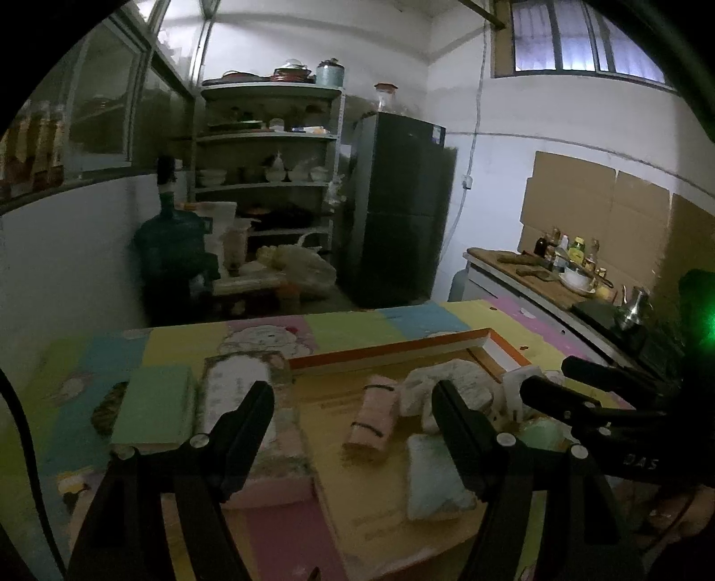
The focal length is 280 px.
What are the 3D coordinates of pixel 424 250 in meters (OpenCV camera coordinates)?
(0.561, -0.496, 2.123)

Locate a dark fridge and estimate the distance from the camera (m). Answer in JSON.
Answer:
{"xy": [398, 210], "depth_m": 1.856}

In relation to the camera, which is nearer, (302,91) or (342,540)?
(342,540)

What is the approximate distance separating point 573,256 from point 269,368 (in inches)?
58.03

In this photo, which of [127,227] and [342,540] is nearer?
[342,540]

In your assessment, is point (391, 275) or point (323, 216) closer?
point (323, 216)

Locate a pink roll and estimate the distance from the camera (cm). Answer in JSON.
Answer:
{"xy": [373, 418], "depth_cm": 23.8}

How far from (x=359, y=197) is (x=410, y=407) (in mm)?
1876

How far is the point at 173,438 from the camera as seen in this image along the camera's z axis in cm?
14.5

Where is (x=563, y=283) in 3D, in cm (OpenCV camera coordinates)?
(90.1, -12.2, 93.2)

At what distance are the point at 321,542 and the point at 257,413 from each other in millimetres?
144

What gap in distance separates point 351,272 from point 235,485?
207.7 centimetres

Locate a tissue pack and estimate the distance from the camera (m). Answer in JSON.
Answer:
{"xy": [434, 474], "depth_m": 0.180}

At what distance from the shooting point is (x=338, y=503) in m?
0.18

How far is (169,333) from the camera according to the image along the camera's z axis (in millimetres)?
350

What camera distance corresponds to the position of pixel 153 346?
1.040 feet

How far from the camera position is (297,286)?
1006mm

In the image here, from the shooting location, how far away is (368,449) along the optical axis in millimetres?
214

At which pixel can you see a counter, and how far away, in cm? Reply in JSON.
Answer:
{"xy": [529, 282], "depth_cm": 91.1}

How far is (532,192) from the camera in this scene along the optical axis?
1272mm

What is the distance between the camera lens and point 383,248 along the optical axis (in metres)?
1.97
